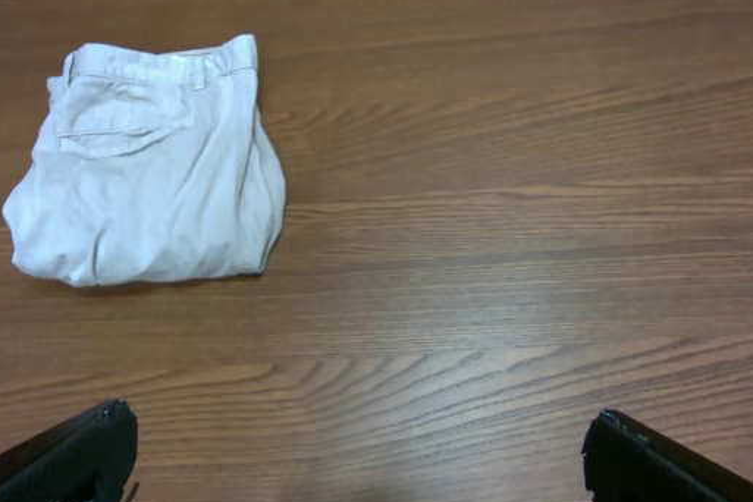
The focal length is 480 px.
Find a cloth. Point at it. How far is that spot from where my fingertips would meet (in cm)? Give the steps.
Where the fingertips would meet: at (359, 428), depth ≈ 9.5 cm
Cloth: at (146, 201), depth ≈ 42.5 cm
Forward = object depth − fingertip depth = 42.5 − 9.5 = 33.0 cm
Right of the fingertips ≈ -19.4 cm
Down from the fingertips ≈ -8.5 cm
Straight-line distance = √(forward² + right² + down²) = √(33.0² + (-19.4)² + (-8.5)²) = 39.2 cm
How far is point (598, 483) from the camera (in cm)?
9.2
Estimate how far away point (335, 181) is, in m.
0.495
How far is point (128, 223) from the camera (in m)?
0.421
